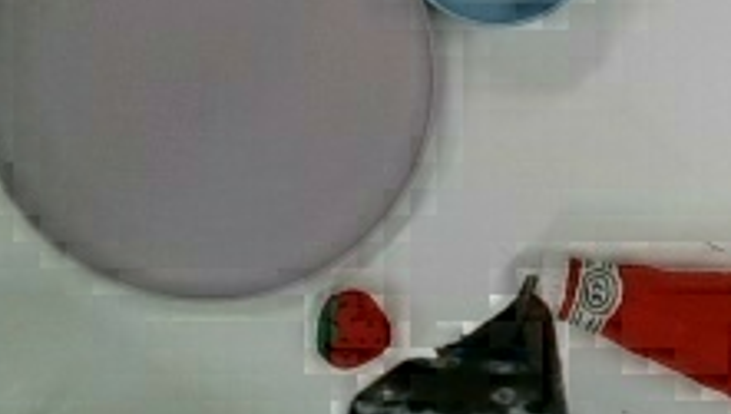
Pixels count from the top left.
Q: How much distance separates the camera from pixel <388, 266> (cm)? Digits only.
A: 57.7
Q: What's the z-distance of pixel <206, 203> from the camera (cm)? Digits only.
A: 58.9
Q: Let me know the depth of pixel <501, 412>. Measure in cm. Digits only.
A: 11.9
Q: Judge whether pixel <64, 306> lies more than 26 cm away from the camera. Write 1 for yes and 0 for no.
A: 1
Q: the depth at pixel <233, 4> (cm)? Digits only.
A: 58.5
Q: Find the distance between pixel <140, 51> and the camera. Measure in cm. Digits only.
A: 59.2
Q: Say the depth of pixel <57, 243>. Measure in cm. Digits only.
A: 59.1
